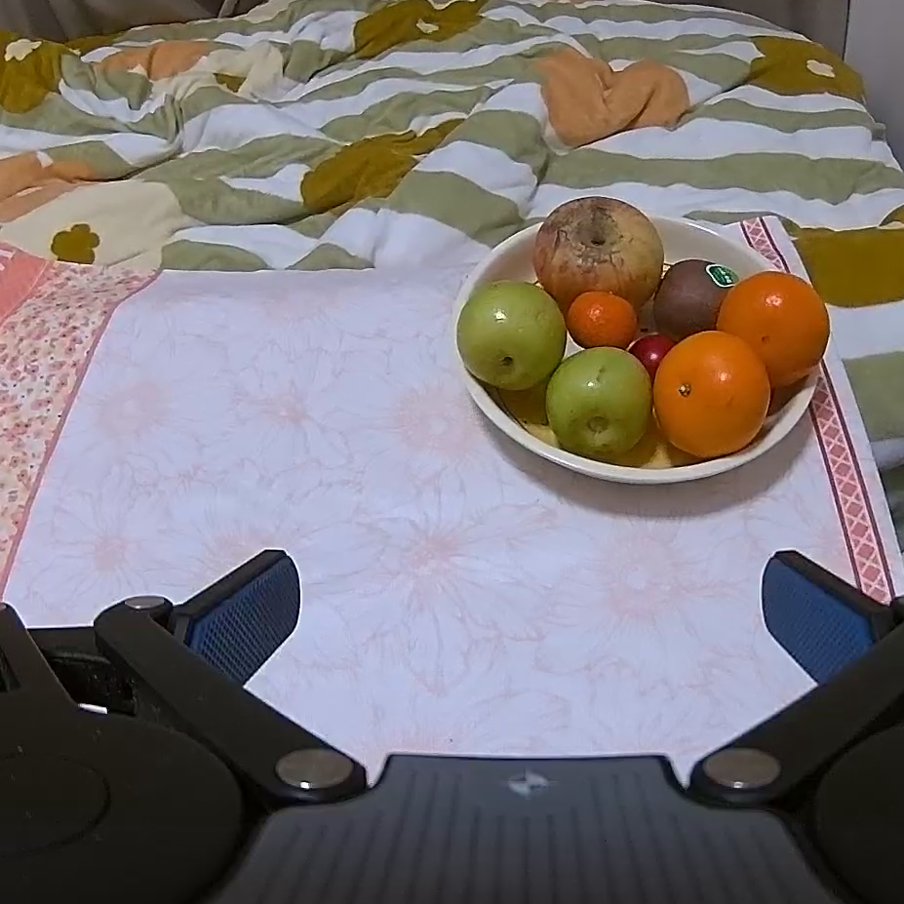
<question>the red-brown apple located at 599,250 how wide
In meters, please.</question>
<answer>0.073 m.</answer>
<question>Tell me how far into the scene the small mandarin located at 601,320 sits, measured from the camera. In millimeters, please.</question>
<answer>369 mm.</answer>
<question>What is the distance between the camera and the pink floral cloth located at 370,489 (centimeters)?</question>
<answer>37.0 cm.</answer>
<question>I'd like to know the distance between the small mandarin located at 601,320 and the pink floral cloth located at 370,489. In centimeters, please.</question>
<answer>14.7 cm.</answer>
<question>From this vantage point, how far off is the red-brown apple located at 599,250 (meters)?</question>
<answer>0.393 m.</answer>
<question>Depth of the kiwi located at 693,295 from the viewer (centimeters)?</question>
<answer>39.6 cm.</answer>
